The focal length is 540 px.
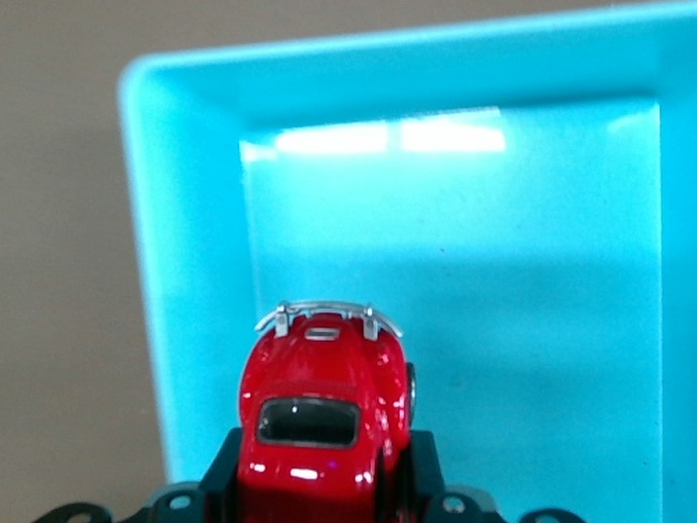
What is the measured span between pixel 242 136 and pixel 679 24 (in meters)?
0.206

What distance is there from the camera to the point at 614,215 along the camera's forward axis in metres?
0.273

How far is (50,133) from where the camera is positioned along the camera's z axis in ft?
1.014

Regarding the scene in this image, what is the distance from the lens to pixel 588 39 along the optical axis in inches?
7.53

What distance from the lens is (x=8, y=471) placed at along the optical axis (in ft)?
1.107

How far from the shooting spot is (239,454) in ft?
0.460

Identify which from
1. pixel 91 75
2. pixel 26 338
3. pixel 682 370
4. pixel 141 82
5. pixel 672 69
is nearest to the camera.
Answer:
pixel 141 82

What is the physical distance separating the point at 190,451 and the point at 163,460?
116 millimetres

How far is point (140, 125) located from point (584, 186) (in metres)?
0.213

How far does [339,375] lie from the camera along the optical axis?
5.21 inches

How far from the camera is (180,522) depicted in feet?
0.363

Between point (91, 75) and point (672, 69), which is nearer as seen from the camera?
point (672, 69)

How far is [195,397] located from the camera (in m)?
0.231

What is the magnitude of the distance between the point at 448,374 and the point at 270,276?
0.371 ft

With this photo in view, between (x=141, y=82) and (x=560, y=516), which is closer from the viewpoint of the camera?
(x=560, y=516)

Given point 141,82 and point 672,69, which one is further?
point 672,69

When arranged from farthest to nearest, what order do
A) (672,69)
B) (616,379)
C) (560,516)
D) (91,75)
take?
(91,75)
(616,379)
(672,69)
(560,516)

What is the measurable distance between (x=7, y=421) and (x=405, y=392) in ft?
0.990

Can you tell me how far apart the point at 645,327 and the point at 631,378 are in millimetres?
29

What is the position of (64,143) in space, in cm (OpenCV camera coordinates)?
(-16.1, -6.7, 30.9)

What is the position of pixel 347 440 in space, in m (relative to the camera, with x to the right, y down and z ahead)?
(0.000, 0.042, 0.125)

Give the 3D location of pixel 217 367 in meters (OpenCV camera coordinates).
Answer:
(-0.061, 0.050, 0.254)

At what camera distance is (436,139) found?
0.281m
